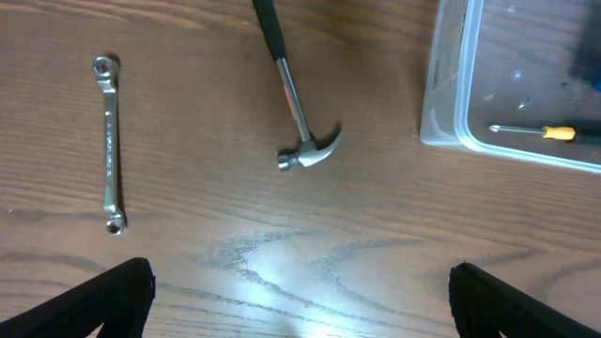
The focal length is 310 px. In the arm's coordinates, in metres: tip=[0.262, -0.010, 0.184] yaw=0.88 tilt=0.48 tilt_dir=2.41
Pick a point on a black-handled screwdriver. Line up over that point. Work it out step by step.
Black-handled screwdriver: at (575, 135)
Where the gripper would land: (296, 208)
Gap right in the picture ≈ 0.260 m
Gap up in the picture ≈ 0.071 m
Picture right, in the arm's axes = (cos(yaw), sin(yaw)) = (cos(0.88), sin(0.88)) = (0.637, 0.771)
Picture up, in the arm's axes = (-sin(yaw), cos(yaw)) = (-0.771, 0.637)
Move = gap right · picture right + gap up · picture up = 0.260 · (0.637, 0.771) + 0.071 · (-0.771, 0.637) = (0.111, 0.246) m
Target = tip + move = (0.262, -0.010) + (0.111, 0.246) = (0.373, 0.236) m
Distance to move = √(0.111² + 0.246²) = 0.270 m
Lined up to begin with (within 0.02 m)? 0.270 ≥ 0.02, so no
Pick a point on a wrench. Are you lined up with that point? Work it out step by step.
Wrench: at (105, 67)
Where the gripper would land: (296, 208)
Gap right in the picture ≈ -0.183 m
Gap up in the picture ≈ 0.133 m
Picture right, in the arm's axes = (cos(yaw), sin(yaw)) = (cos(0.88), sin(0.88)) = (0.637, 0.771)
Picture up, in the arm's axes = (-sin(yaw), cos(yaw)) = (-0.771, 0.637)
Move = gap right · picture right + gap up · picture up = -0.183 · (0.637, 0.771) + 0.133 · (-0.771, 0.637) = (-0.219, -0.056) m
Target = tip + move = (0.262, -0.010) + (-0.219, -0.056) = (0.043, -0.066) m
Distance to move = √((-0.219)² + (-0.056)²) = 0.226 m
Lined up (within 0.02 m)? 0.226 ≥ 0.02, so no
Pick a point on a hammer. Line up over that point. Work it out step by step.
Hammer: at (307, 155)
Where the gripper would land: (296, 208)
Gap right in the picture ≈ 0.010 m
Gap up in the picture ≈ 0.050 m
Picture right, in the arm's axes = (cos(yaw), sin(yaw)) = (cos(0.88), sin(0.88)) = (0.637, 0.771)
Picture up, in the arm's axes = (-sin(yaw), cos(yaw)) = (-0.771, 0.637)
Move = gap right · picture right + gap up · picture up = 0.010 · (0.637, 0.771) + 0.050 · (-0.771, 0.637) = (-0.032, 0.040) m
Target = tip + move = (0.262, -0.010) + (-0.032, 0.040) = (0.230, 0.030) m
Distance to move = √((-0.032)² + 0.040²) = 0.051 m
Lined up to begin with (within 0.02 m)? 0.051 ≥ 0.02, so no
